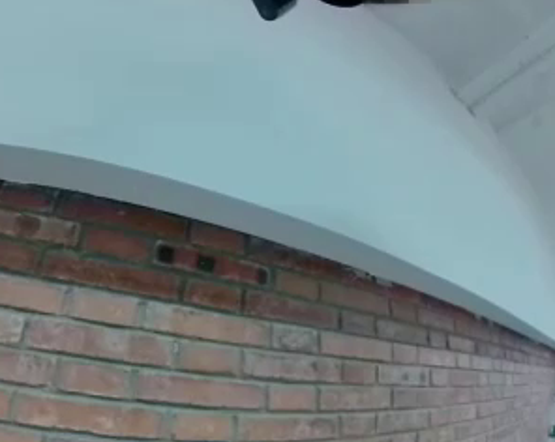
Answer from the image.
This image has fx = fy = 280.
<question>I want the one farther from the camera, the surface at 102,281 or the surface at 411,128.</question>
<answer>The surface at 411,128</answer>
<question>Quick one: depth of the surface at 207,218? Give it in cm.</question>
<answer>47.6 cm</answer>
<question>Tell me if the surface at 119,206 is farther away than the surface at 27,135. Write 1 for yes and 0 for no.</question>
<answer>1</answer>
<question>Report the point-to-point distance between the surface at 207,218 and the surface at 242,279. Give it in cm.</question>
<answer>13.8 cm</answer>
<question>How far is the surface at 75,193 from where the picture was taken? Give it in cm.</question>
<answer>43.3 cm</answer>
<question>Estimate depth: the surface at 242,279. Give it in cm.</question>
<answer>52.6 cm</answer>
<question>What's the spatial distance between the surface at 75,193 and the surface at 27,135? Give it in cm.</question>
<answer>15.4 cm</answer>
